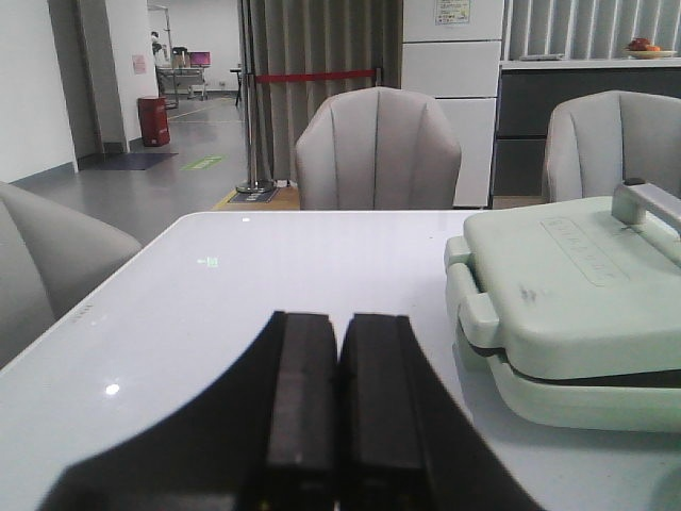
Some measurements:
how far away is the lid near column 575, row 289 from point column 430, row 121
Tell me briefly. -> Somewhere around 119 cm.
Where along the depth axis is the lid near column 575, row 289, counting from the camera? Tell me briefly. -> It's 38 cm away.
For this image, determine the depth of point column 594, row 315. Tell me briefly. -> It's roughly 35 cm from the lens.
How far away from the viewer does point column 427, row 127 sit? Tell me briefly. -> Somewhere near 151 cm.
Distance between point column 5, row 440 and point column 594, row 315 please
Tell me briefly. -> Roughly 43 cm in a straight line.
